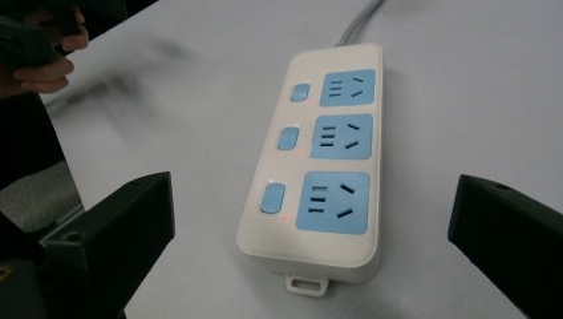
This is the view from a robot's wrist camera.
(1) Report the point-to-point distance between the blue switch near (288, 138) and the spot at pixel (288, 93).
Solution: 4.3 cm
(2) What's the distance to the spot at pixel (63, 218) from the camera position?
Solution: 130.1 cm
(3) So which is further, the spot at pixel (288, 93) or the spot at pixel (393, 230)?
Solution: The spot at pixel (288, 93)
